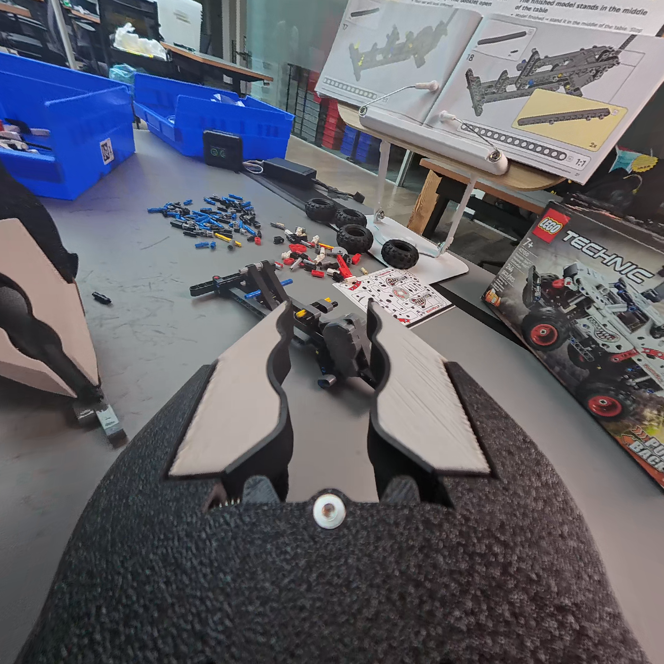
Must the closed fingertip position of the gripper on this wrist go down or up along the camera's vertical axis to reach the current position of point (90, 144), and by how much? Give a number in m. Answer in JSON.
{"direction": "up", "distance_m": 0.239}

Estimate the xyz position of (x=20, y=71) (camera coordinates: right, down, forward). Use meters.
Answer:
(-0.497, -0.416, 0.444)

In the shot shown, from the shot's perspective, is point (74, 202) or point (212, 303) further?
point (74, 202)

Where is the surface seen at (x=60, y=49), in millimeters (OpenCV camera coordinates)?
(-2665, -2777, 2736)

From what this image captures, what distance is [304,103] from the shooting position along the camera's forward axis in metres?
4.621

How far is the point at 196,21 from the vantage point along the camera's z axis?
3.161m

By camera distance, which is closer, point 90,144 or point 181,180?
point 90,144

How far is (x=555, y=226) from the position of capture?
30.9cm

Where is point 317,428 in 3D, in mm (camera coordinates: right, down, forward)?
(-11, 70, 202)

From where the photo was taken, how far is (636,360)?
0.793ft

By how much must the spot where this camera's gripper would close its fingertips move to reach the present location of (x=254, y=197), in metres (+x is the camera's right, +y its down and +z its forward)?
(-0.141, -0.230, 0.354)

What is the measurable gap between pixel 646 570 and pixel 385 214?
2.944 metres

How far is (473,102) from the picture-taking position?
0.328 metres

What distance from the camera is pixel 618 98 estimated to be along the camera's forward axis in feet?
0.876

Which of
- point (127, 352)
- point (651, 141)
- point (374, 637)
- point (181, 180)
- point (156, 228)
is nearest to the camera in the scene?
point (374, 637)

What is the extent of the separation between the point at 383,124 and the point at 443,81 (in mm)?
81

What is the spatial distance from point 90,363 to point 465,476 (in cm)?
20.9

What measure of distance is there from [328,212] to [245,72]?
3.280 m

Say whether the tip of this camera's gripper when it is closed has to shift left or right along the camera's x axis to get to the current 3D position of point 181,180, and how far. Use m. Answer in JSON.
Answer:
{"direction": "left", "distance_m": 0.263}

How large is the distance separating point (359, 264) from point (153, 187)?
1.152 ft

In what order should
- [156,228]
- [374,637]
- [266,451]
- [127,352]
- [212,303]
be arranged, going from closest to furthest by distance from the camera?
[374,637] < [266,451] < [127,352] < [212,303] < [156,228]

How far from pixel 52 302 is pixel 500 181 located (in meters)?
0.426

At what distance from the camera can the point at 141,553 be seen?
4.6 centimetres

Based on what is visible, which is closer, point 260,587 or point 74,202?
point 260,587

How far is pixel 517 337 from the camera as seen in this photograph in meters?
0.355

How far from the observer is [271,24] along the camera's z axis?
438.5cm

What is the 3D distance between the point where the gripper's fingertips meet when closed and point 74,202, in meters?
0.414
